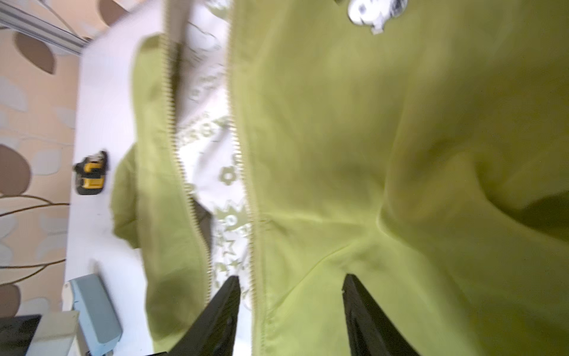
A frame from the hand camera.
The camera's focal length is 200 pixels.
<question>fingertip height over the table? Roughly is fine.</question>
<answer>Around 10 centimetres</answer>
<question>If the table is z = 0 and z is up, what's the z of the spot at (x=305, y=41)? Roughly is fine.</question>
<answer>Around 6 centimetres</answer>
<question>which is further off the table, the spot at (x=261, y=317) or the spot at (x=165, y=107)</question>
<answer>The spot at (x=165, y=107)</answer>
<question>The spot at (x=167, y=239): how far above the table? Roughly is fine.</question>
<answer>Around 5 centimetres</answer>
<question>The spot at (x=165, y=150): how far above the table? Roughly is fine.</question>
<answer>Around 8 centimetres</answer>
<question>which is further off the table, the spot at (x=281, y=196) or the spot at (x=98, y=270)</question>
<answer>The spot at (x=281, y=196)</answer>
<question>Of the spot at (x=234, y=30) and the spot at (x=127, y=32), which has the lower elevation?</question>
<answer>The spot at (x=127, y=32)</answer>
